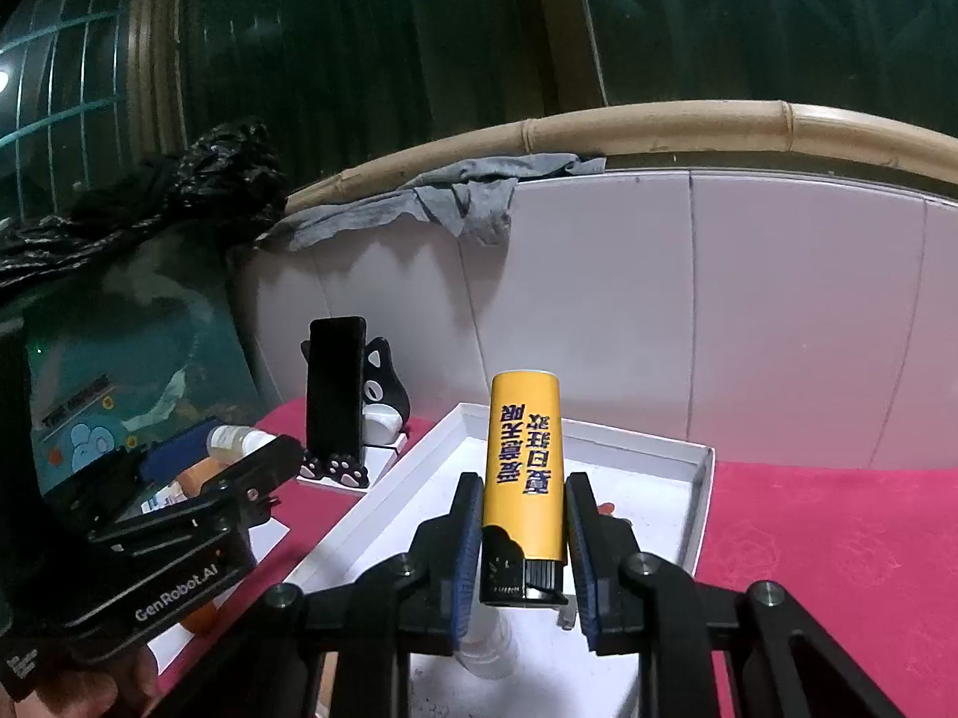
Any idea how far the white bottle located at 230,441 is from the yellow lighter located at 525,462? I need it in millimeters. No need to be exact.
145
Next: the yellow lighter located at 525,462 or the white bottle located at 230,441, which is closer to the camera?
yellow lighter
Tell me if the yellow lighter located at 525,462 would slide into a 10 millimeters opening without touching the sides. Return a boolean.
false
